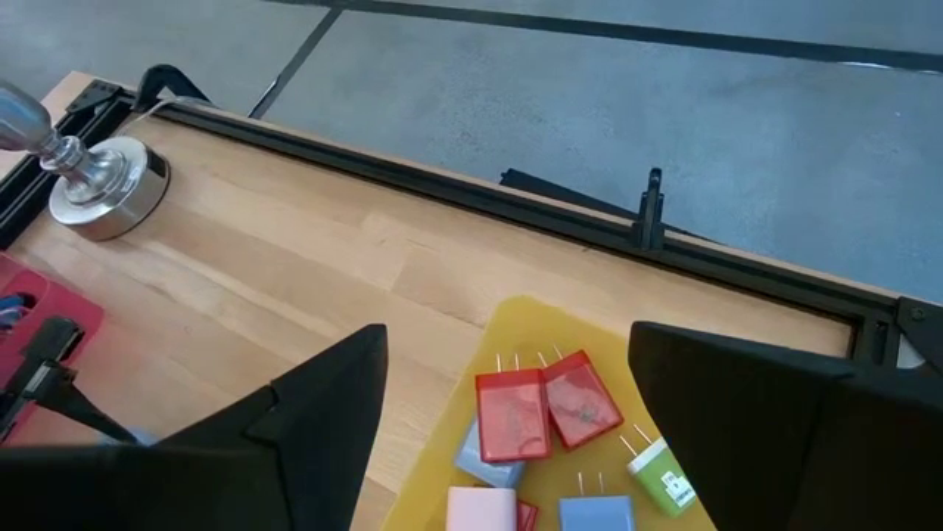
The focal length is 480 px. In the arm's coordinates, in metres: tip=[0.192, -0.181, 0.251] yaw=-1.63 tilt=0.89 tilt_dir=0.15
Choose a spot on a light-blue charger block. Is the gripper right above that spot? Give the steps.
Light-blue charger block: at (503, 474)
Spot straight below the gripper: (575, 466)
Error right in the picture ≈ -0.046 m
Error up in the picture ≈ -0.007 m
Picture right, in the arm's axes = (cos(yaw), sin(yaw)) = (cos(-1.63), sin(-1.63)) = (-0.059, -0.998)
Picture up, in the arm's axes = (-sin(yaw), cos(yaw)) = (0.998, -0.059)
Move = error right * picture right + error up * picture up = -0.046 * (-0.059, -0.998) + (-0.007) * (0.998, -0.059) = (-0.004, 0.046) m
New position = tip + move = (0.192, -0.181) + (-0.004, 0.046) = (0.188, -0.135) m
Length of the move = sqrt((-0.004)^2 + 0.046^2) = 0.046 m
Lined up (within 0.02 m)? 0.046 >= 0.02, so no
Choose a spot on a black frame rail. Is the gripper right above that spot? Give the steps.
Black frame rail: at (886, 317)
Spot straight below the gripper: (575, 466)
Error right in the picture ≈ 0.213 m
Error up in the picture ≈ 0.085 m
Picture right, in the arm's axes = (cos(yaw), sin(yaw)) = (cos(-1.63), sin(-1.63)) = (-0.059, -0.998)
Picture up, in the arm's axes = (-sin(yaw), cos(yaw)) = (0.998, -0.059)
Move = error right * picture right + error up * picture up = 0.213 * (-0.059, -0.998) + 0.085 * (0.998, -0.059) = (0.072, -0.218) m
New position = tip + move = (0.192, -0.181) + (0.072, -0.218) = (0.264, -0.399) m
Length of the move = sqrt(0.072^2 + (-0.218)^2) = 0.230 m
Lined up (within 0.02 m)? 0.230 >= 0.02, so no
